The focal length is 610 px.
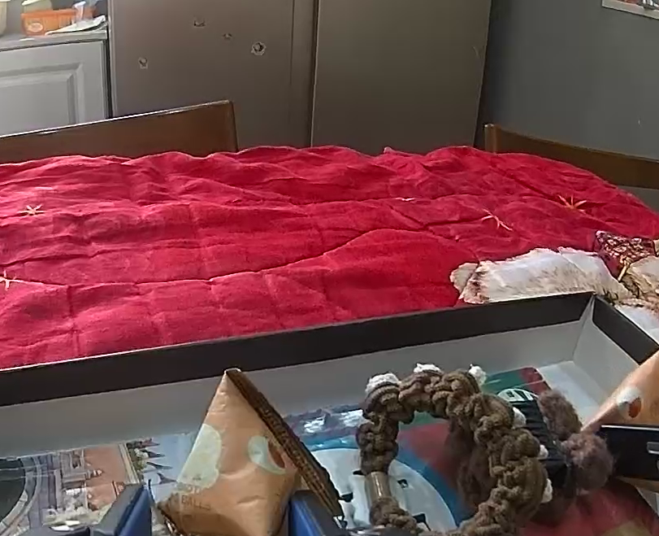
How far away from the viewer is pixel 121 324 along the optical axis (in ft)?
0.922

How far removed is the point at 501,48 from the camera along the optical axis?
150.4 cm

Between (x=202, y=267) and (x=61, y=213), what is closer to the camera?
(x=202, y=267)

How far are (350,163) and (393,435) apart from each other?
1.191 ft

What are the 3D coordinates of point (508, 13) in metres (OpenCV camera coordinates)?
(0.487, -0.673, 1.452)

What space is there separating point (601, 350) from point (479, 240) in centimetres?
15.6

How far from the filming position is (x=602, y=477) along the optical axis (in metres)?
0.186

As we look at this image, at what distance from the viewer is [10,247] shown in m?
0.345

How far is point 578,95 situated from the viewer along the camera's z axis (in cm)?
128.2

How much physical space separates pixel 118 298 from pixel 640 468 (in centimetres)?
26.1

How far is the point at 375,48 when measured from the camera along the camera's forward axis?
1.376m

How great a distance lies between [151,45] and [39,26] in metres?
0.587

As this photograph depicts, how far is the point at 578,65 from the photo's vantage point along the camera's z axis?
1270 millimetres

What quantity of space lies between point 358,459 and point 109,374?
9.5cm

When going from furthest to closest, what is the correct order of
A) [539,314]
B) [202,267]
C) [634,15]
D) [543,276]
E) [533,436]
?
[634,15] → [543,276] → [202,267] → [539,314] → [533,436]

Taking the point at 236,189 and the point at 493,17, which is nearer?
the point at 236,189

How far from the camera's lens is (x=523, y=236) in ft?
1.462

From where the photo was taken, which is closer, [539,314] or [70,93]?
[539,314]

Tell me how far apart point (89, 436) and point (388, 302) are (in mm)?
182

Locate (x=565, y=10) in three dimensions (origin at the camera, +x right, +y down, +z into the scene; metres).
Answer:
(0.575, -0.616, 1.272)

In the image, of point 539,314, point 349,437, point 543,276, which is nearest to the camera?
point 349,437

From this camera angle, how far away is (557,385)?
0.887ft

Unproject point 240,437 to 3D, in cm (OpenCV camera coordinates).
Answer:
(-2.4, 4.7, 16.3)
